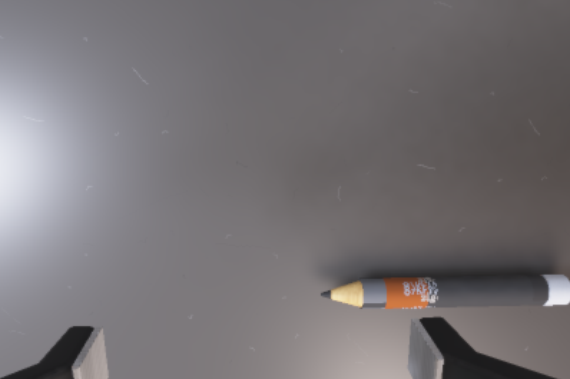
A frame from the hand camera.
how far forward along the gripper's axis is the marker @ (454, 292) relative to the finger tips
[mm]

About 77 millimeters along the axis.

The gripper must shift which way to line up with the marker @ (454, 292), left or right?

Right.

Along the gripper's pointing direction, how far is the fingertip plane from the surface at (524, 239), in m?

0.090 meters along the approach axis.

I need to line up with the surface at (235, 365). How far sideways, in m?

From here, 0.010 meters left.

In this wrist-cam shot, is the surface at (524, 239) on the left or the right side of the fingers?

Right, that's it.

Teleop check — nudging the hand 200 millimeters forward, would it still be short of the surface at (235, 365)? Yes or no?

No.

